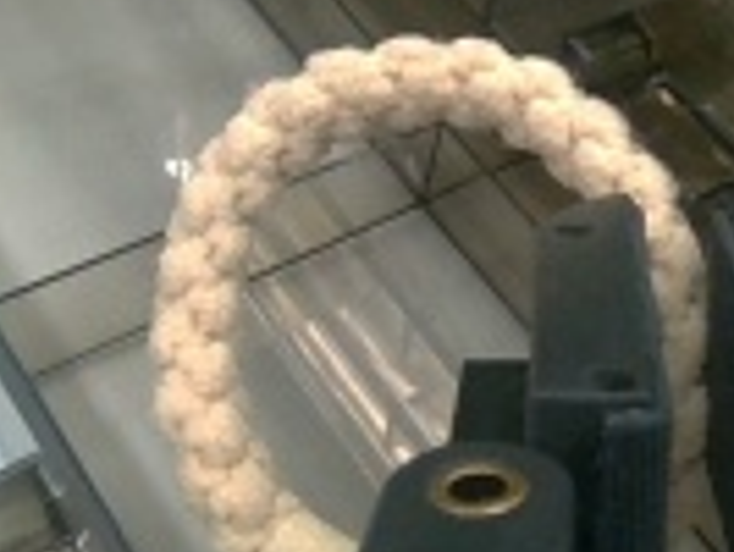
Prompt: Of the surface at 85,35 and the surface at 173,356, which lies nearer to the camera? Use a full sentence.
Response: The surface at 85,35 and the surface at 173,356 differ in depth, and the closer of them is the surface at 173,356.

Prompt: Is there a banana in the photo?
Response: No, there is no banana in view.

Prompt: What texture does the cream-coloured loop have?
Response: It has a bumpy, braided texture like thick knotted rope.

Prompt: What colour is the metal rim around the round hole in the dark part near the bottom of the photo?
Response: The rim is a gold or brass colour.

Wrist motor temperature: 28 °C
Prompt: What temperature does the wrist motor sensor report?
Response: 28 °C

